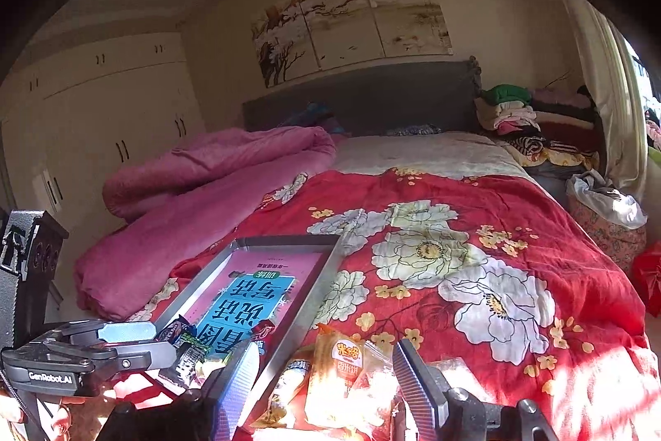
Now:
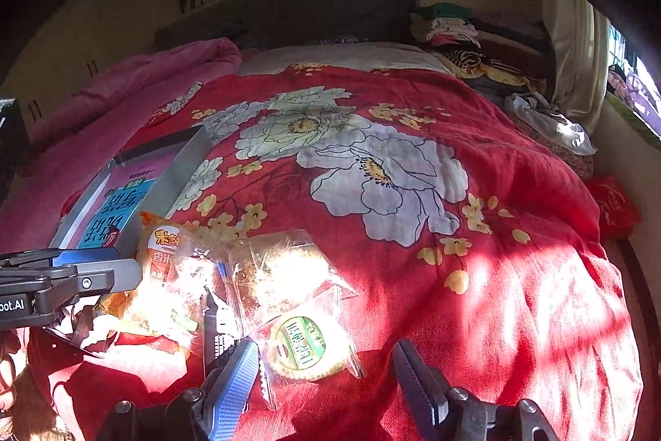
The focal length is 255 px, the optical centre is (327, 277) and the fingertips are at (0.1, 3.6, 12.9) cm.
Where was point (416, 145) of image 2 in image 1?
[522, 281]
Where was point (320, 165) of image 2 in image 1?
[458, 299]
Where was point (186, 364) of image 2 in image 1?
out of view
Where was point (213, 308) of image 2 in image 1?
[402, 411]
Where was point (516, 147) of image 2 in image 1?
[587, 268]
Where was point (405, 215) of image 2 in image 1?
[516, 341]
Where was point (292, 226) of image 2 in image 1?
[442, 351]
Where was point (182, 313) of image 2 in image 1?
[372, 413]
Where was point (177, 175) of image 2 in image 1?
[324, 282]
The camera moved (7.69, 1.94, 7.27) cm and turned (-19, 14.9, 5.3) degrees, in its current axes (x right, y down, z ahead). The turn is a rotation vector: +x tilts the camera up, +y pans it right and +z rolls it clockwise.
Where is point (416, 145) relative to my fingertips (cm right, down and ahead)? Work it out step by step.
Match in image 1: (522, 281)
Lens distortion: too large to triangulate
Depth by eye ≈ 19.3 cm
Right of the camera ≈ 7.8 cm
Down from the camera ≈ -11.6 cm
From the fingertips = (right, down, depth) - fingertips = (7.8, -11.6, 19.3) - (0.1, 3.6, 12.9) = (7.7, -15.2, 6.4) cm
Between the fingers? no
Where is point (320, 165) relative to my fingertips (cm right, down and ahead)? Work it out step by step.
Match in image 1: (458, 299)
Lens distortion: too large to triangulate
Depth by eye ≈ 19.7 cm
Right of the camera ≈ -0.6 cm
Down from the camera ≈ -9.3 cm
From the fingertips = (right, down, depth) - fingertips = (-0.6, -9.3, 19.7) - (0.1, 3.6, 12.9) = (-0.7, -12.9, 6.8) cm
Between the fingers? no
